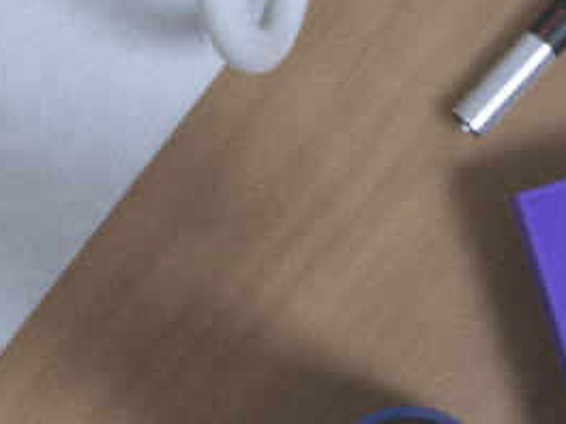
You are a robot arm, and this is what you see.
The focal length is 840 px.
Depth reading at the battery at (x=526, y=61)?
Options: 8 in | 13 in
8 in
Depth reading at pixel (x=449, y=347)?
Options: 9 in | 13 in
9 in
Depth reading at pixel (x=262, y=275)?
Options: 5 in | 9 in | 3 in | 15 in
9 in
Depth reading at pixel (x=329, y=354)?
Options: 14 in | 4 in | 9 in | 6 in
9 in
